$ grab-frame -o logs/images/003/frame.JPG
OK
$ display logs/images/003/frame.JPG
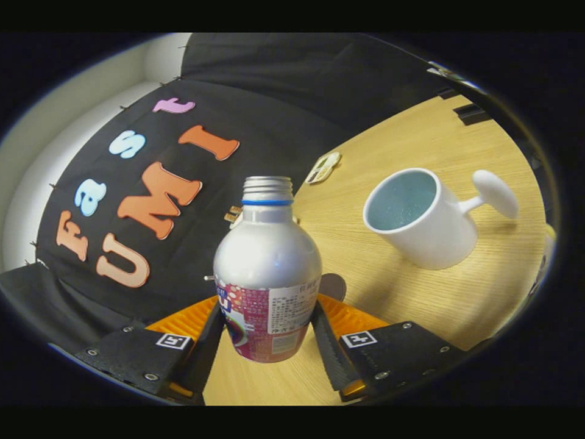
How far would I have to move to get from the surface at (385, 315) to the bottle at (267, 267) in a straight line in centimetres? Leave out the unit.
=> 13.4
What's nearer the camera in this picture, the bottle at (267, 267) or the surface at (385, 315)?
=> bottle at (267, 267)
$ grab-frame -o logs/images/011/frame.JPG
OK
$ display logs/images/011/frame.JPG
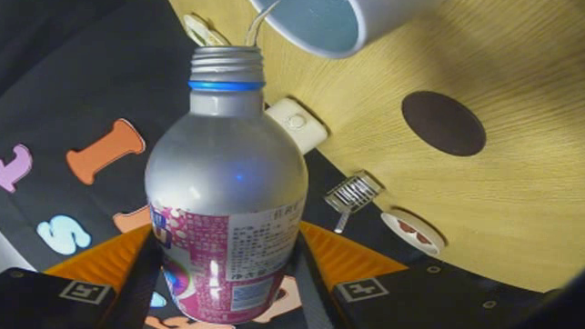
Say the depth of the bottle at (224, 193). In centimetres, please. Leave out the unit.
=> 9.7
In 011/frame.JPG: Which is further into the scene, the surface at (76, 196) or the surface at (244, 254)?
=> surface at (76, 196)
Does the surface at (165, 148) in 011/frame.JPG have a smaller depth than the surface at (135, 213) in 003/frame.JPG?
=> yes
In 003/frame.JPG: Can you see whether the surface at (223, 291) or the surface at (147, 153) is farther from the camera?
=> surface at (147, 153)
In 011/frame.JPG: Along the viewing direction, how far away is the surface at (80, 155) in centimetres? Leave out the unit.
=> 61.4
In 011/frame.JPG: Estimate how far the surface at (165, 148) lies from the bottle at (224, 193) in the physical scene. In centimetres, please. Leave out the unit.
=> 3.0
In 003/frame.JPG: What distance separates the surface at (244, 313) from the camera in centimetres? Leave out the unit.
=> 9.5
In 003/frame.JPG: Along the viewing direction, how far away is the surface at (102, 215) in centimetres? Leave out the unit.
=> 52.3
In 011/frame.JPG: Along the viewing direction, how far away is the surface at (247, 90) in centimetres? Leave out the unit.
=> 10.2
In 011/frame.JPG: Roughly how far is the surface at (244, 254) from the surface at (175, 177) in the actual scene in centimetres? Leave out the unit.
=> 4.3
